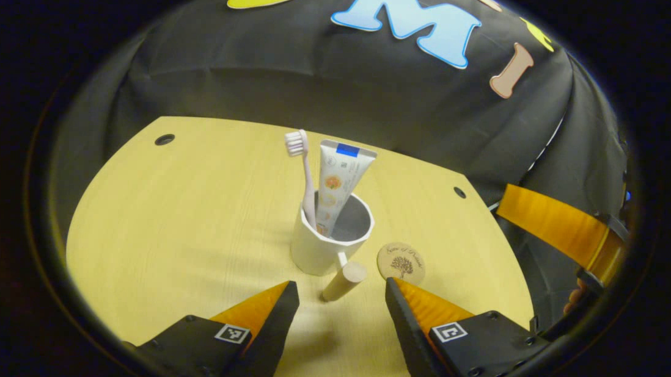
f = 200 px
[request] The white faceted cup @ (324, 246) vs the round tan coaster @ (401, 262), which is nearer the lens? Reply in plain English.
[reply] The nearer to the camera, of the white faceted cup @ (324, 246) and the round tan coaster @ (401, 262), is the white faceted cup.
